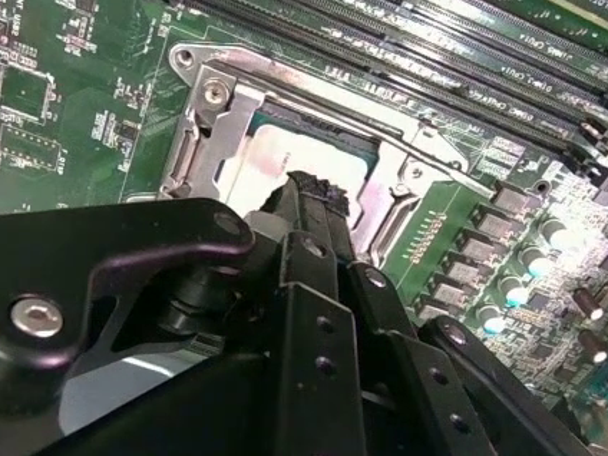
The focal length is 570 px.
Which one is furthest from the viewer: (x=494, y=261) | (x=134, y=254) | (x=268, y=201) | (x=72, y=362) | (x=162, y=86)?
(x=494, y=261)

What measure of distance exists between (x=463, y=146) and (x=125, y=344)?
0.435 feet

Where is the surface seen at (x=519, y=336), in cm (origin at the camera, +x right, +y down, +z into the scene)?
(8.6, 4.3, 23.1)

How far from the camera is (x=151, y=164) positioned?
19.1cm

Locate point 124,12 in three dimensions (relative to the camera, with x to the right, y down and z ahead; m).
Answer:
(-0.053, -0.064, 0.167)

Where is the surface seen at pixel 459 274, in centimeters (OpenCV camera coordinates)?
(5.6, 1.7, 20.9)

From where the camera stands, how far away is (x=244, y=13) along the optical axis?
0.546ft

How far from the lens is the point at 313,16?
6.58 inches

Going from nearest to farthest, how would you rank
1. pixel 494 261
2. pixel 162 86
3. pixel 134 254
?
1. pixel 134 254
2. pixel 162 86
3. pixel 494 261

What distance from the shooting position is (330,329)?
0.09 metres

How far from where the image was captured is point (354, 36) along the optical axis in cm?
17.0

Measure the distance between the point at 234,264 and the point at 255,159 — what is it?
0.08 m

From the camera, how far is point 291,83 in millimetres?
176

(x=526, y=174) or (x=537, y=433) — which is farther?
(x=526, y=174)

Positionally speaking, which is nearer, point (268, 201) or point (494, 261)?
point (268, 201)

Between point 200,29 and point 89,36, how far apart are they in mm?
34

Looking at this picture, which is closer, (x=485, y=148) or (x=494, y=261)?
(x=485, y=148)

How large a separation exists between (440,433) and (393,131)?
121mm

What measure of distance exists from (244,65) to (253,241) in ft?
0.27

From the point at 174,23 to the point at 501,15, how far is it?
0.313 feet

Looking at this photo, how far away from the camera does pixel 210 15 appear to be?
165mm

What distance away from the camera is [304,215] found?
13.8 cm

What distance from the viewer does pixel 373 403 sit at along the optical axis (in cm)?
9.2
